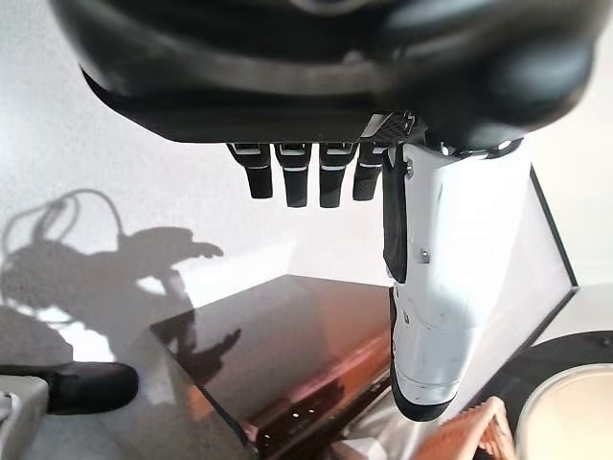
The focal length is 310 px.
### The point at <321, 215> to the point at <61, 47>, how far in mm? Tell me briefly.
Somewhere around 542 mm.

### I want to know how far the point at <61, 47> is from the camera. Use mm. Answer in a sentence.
Its depth is about 484 mm.

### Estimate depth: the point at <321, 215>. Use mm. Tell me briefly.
Close to 727 mm.

